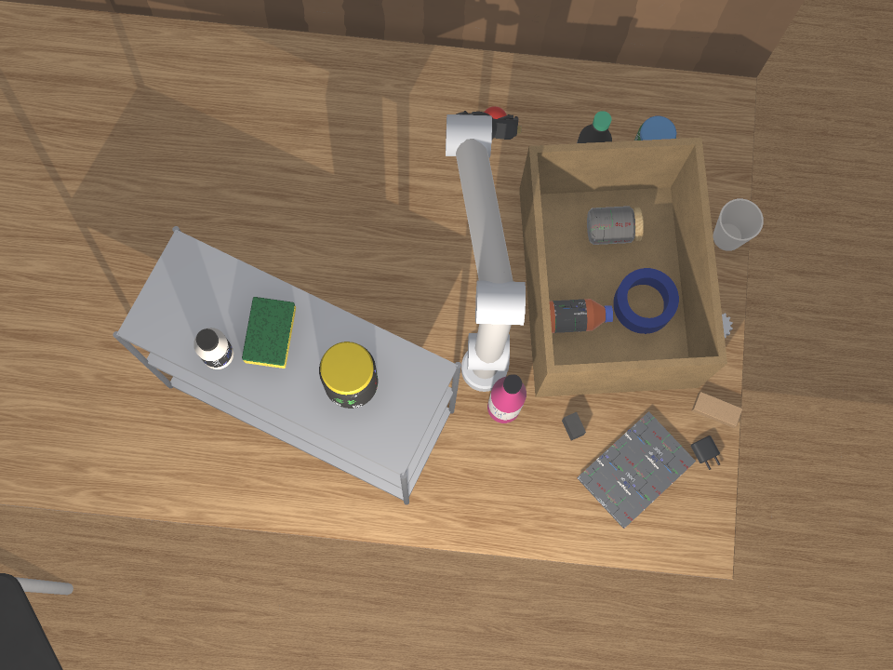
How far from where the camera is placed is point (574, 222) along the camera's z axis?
2.34 metres

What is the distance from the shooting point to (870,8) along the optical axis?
11.100ft

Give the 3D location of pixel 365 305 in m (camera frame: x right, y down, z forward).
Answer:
(-0.150, -0.054, 2.300)

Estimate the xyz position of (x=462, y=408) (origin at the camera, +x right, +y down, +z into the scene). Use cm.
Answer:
(3.0, 13.4, 226.0)

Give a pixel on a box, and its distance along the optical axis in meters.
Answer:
[717,409], 2.246 meters

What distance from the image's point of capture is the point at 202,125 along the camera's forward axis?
237.4cm

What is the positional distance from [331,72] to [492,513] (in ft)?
2.95

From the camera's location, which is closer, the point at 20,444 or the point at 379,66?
the point at 20,444

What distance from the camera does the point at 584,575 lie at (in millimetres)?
3027

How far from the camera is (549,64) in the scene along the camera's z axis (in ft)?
7.93

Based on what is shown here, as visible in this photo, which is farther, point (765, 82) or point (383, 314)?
point (765, 82)

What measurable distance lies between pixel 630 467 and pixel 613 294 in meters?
0.32

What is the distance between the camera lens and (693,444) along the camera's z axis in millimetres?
2236

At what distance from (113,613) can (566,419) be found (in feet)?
4.49

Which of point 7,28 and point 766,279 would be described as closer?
point 7,28

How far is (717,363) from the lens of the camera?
81.23 inches

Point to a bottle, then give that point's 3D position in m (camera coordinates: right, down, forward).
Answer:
(578, 315), at (0.237, -0.034, 2.241)

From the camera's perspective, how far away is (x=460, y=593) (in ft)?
9.88

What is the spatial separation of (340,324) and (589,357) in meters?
0.59
